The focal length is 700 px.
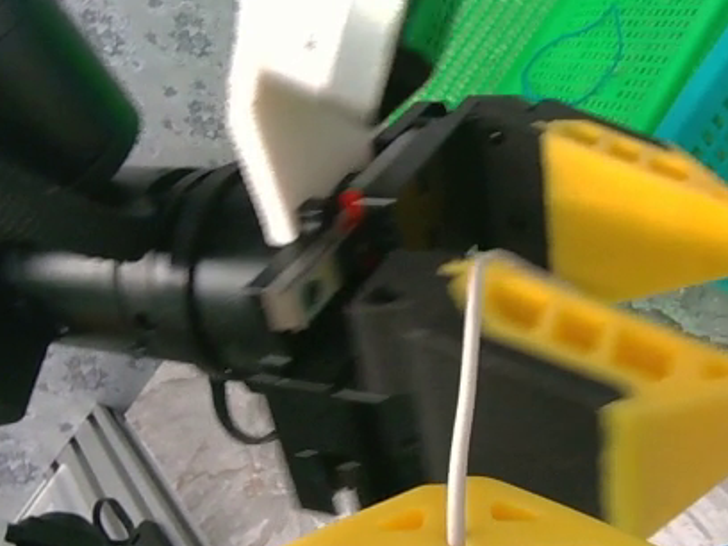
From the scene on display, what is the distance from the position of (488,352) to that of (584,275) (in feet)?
0.302

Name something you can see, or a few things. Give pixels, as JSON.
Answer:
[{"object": "white cable", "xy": [466, 395]}]

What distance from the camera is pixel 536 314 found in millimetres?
122

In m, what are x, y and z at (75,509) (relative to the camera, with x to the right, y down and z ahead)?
(-0.271, 0.224, 0.702)

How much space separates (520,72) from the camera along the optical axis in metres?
0.593

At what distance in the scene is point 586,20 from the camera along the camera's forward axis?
577 mm

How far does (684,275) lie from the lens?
0.177m

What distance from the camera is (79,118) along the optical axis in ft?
0.536

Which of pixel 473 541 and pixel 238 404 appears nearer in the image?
pixel 473 541

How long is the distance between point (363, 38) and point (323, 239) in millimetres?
43

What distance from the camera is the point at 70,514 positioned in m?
0.485

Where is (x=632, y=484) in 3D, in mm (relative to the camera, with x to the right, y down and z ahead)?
(43, 34, 108)

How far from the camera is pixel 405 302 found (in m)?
0.121

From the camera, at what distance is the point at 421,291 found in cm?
12.3

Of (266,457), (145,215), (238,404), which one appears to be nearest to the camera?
(145,215)

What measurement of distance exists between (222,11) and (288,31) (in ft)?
2.181

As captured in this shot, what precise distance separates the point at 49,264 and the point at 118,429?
58.8 cm
